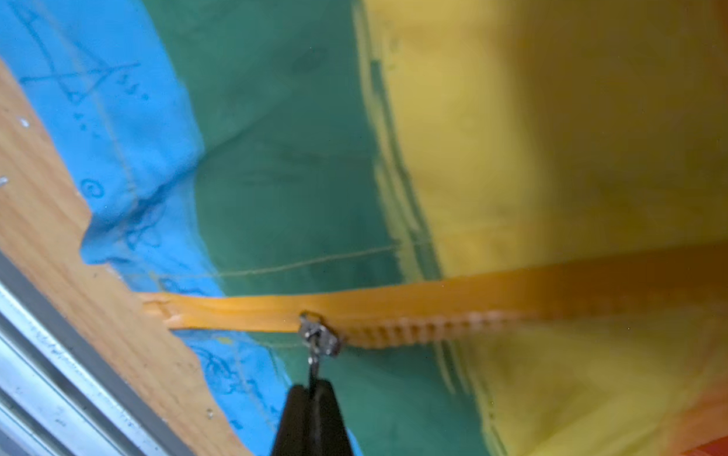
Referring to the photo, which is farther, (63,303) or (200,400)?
(200,400)

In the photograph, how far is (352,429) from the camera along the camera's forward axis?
14.6cm

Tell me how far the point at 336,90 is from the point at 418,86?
0.69 inches

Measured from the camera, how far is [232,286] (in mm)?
119

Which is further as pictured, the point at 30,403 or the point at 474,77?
the point at 30,403

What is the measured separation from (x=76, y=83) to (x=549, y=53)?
111mm

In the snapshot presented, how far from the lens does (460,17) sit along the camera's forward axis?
8.0 cm

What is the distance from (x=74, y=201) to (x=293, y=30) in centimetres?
8.6

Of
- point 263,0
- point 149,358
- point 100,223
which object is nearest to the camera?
point 263,0

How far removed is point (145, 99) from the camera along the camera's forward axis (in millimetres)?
88

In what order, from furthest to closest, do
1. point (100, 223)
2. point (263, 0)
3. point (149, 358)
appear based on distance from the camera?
point (149, 358)
point (100, 223)
point (263, 0)

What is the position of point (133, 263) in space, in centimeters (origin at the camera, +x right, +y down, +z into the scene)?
(-7.4, 1.1, 11.7)

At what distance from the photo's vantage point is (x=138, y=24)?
0.260ft

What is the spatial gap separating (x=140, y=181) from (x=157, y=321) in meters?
0.06

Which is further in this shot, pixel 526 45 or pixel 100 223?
pixel 100 223

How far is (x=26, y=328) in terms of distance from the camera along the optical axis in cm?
12.9

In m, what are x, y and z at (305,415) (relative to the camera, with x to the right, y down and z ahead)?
(-0.013, 0.036, 0.084)

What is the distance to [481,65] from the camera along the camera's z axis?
8.3 cm

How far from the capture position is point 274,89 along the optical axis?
0.09m

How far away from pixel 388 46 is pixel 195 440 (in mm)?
164

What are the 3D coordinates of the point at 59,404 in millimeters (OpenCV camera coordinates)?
(-123, 66, 147)

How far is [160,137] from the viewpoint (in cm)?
9.3

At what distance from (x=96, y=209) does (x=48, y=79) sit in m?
0.04
